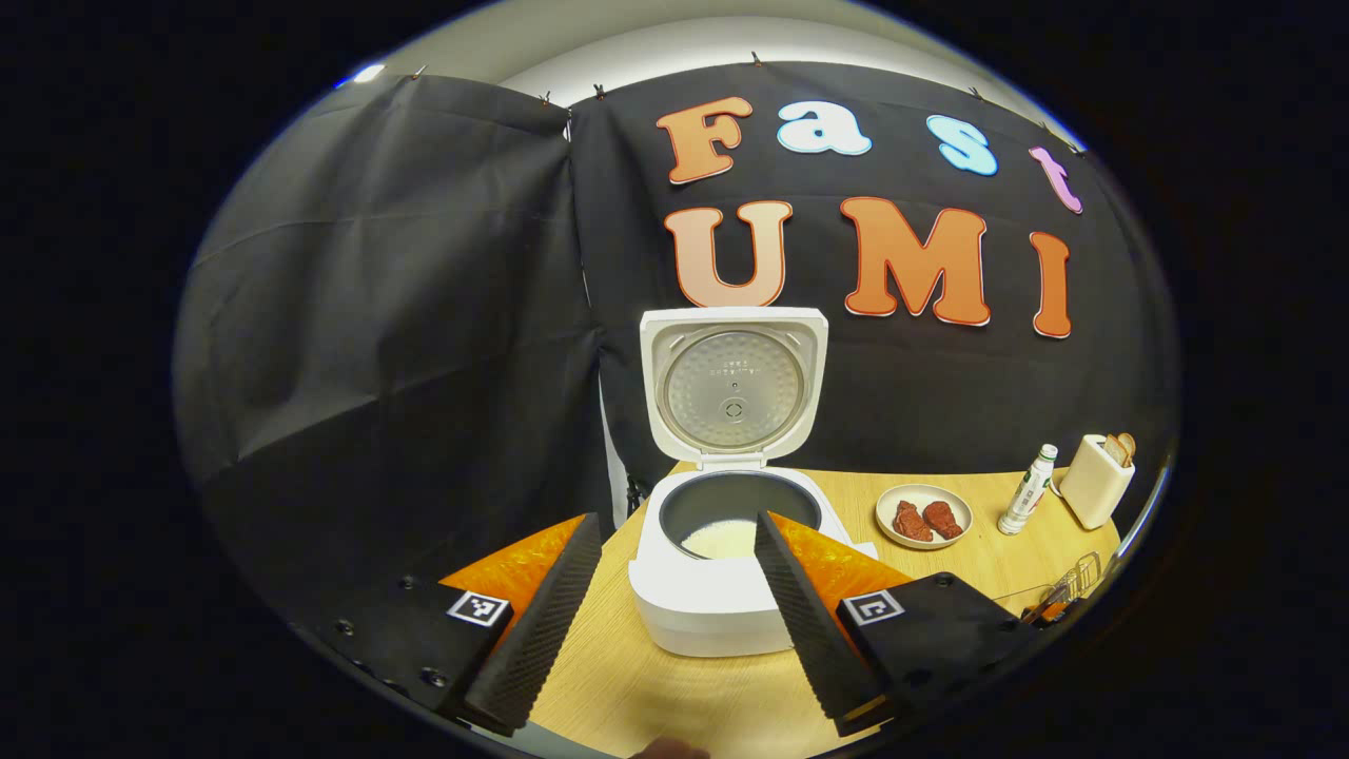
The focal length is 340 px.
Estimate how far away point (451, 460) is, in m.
0.58
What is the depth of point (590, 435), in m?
1.04
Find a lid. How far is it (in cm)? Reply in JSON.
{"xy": [732, 359], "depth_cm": 41.9}
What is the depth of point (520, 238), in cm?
73.4
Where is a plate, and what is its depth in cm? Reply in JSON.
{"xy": [920, 493], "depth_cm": 50.6}
